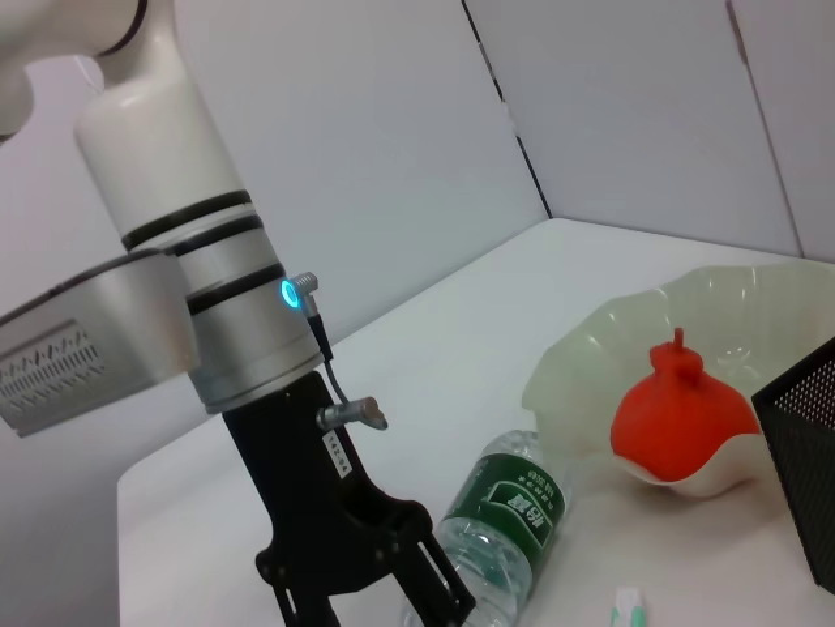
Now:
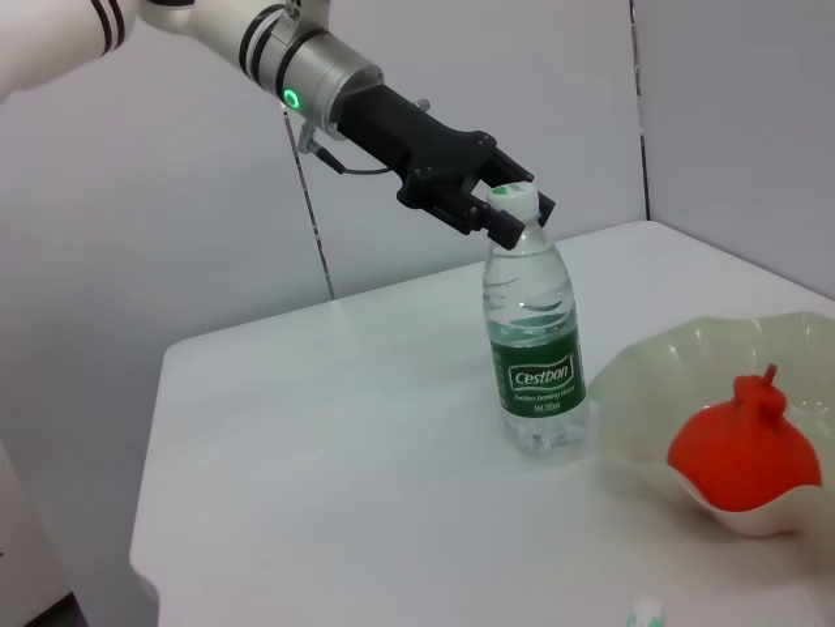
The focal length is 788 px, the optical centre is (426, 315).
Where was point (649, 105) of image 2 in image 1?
[516, 111]
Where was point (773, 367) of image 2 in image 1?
[679, 330]
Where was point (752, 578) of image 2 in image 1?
[717, 537]
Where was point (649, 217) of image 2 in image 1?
[550, 215]
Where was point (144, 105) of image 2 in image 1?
[27, 246]
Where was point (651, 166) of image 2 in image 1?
[536, 167]
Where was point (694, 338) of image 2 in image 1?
[610, 322]
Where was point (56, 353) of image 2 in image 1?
[7, 515]
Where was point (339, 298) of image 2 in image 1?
hidden
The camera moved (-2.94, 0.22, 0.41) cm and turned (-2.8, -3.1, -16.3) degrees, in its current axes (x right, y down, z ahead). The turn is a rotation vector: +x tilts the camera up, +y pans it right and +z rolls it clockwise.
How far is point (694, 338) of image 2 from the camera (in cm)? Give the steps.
In image 1: (610, 322)
Lens distortion: small
With the camera's turn undone = (610, 322) rotated by (2.8, 3.1, 16.3) degrees = (651, 342)
Disparity in x = 651 − 694 = -43 px
Pixels from centre = 651 − 426 = 225 px
Depth = (focal length × move right − pixels from centre × move ahead) / disparity = (788 × (-2.94) − 225 × 0.41) / (-43) = (-2316.72 − 92.25) / (-43) = -2408.97 / (-43) = 56.0 cm
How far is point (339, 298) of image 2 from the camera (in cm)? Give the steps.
In image 1: hidden, so can't triangulate
Estimated depth ≈ 94.3 cm
